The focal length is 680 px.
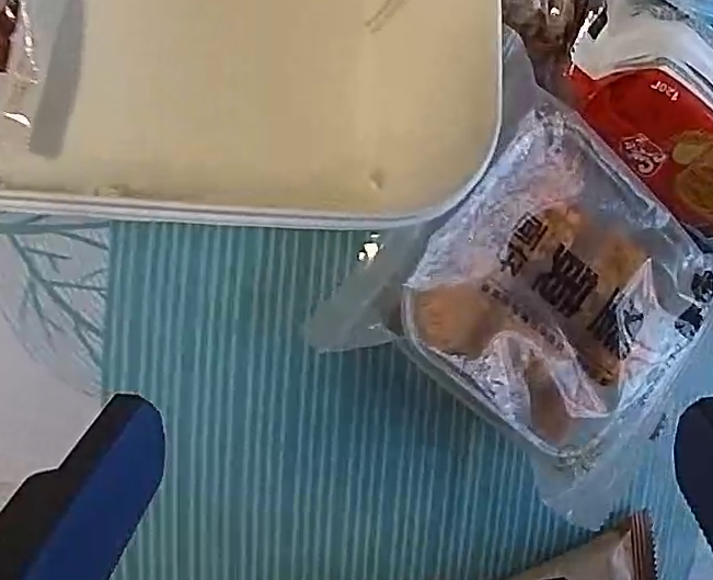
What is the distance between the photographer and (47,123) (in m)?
0.213

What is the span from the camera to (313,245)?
9.30 inches

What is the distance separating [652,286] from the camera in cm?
22.1

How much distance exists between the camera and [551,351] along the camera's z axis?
0.217 meters

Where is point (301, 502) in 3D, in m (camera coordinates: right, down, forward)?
(-0.021, 0.079, 0.241)

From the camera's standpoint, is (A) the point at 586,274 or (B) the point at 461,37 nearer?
(B) the point at 461,37

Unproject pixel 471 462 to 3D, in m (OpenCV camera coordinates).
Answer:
(0.043, 0.067, 0.253)

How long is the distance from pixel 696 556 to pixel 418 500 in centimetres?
15.1

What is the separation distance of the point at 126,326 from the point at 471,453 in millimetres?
135

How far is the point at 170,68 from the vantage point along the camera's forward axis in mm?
219

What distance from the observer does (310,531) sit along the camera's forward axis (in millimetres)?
242

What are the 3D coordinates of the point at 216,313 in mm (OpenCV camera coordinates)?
(-48, 8, 231)

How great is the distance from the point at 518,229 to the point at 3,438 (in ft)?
0.641

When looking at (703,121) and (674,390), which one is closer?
(703,121)

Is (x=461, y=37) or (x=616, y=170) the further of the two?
(x=616, y=170)

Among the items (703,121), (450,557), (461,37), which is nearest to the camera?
(461,37)

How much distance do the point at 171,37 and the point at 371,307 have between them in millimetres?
116

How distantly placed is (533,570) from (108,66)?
255 millimetres

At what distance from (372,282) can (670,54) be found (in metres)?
0.130

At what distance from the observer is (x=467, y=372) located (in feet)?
0.690

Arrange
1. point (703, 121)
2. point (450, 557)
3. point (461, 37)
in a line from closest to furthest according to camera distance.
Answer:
1. point (461, 37)
2. point (703, 121)
3. point (450, 557)

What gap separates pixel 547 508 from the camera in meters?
0.262

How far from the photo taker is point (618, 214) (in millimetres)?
219
